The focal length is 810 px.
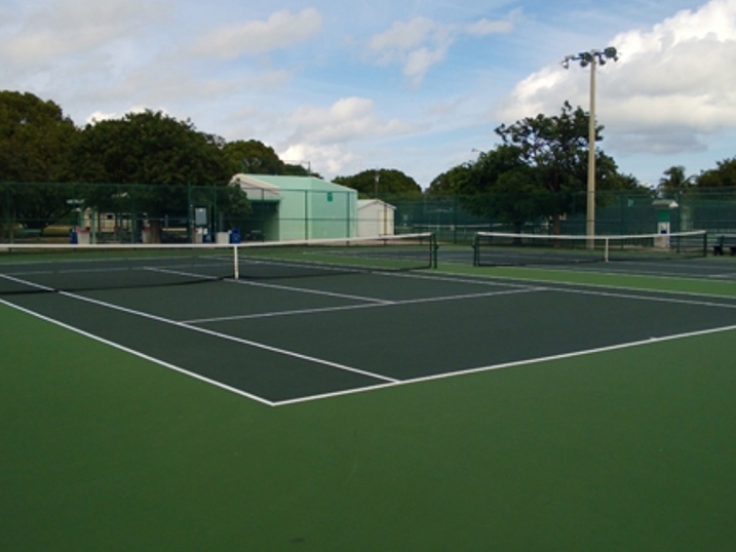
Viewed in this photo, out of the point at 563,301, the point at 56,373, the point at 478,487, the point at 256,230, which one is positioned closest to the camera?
the point at 478,487

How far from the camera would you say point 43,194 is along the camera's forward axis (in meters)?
31.1

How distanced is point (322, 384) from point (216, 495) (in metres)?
2.66

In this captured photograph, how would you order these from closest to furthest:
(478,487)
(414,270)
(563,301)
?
(478,487) → (563,301) → (414,270)

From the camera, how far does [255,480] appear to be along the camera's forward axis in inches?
175

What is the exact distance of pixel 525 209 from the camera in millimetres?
37106

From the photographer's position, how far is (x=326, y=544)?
3.61m

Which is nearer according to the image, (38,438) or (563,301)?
(38,438)

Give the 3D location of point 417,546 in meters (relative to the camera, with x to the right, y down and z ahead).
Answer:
(0.22, 1.19, 3.57)

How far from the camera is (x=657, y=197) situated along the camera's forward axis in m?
33.1

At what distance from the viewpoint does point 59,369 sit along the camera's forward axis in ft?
25.2

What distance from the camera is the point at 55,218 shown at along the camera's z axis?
3132 cm

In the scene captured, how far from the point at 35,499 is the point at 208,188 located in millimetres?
30132

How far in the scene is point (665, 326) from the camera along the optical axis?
400 inches

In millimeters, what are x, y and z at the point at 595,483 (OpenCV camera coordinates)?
(1234, 1125, 4341)

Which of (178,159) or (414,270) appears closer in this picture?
(414,270)

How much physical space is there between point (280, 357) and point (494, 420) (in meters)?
3.05

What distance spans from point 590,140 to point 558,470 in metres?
29.1

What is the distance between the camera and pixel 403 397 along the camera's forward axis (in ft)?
21.0

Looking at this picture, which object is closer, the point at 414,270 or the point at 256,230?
the point at 414,270

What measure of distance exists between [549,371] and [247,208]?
30.2 m

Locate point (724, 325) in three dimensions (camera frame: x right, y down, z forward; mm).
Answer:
(4588, 642, 10268)

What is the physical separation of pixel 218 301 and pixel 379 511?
32.7 ft
